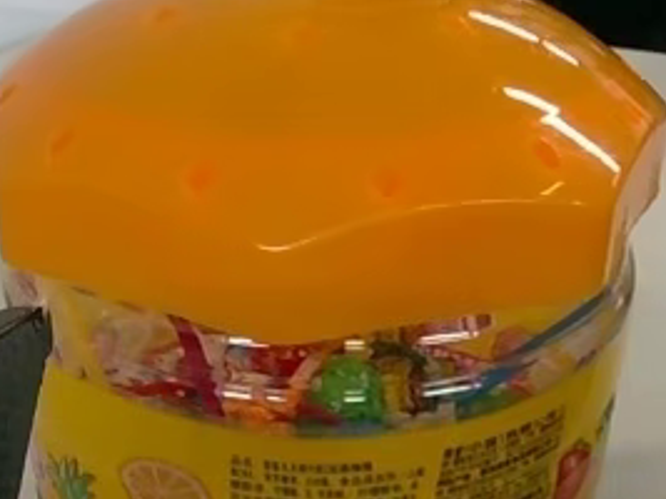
What's the camera's distance to the spot at pixel (535, 397)? Reply in plain English.
In this image, the depth of the spot at pixel (535, 397) is roughly 15.1 centimetres.
Looking at this photo, what's the depth of the spot at pixel (71, 200)? Reply in plain English.
The estimated depth of the spot at pixel (71, 200) from the camera is 14.0 centimetres.
From the camera, how far is the spot at pixel (470, 218)? Reply in plain English.
Seen from the camera, the spot at pixel (470, 218) lies at a depth of 13.5 centimetres.
Depth to the spot at pixel (475, 223), please. Reply in plain English.
From the lens, the spot at pixel (475, 223) is about 13.5 centimetres away.
Camera-to-spot at pixel (300, 138) range? Reply in plain English.
The depth of the spot at pixel (300, 138) is 13.7 centimetres.
Work out how far the spot at pixel (320, 56) is from the camera's viewpoint. Reply in plain English.
The depth of the spot at pixel (320, 56) is 14.8 centimetres.
